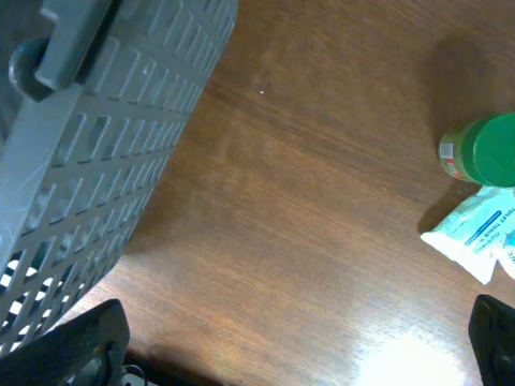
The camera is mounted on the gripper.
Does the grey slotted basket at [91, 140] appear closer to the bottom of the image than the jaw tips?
no
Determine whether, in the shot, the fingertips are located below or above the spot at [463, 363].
above
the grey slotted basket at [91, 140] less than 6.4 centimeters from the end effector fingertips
no
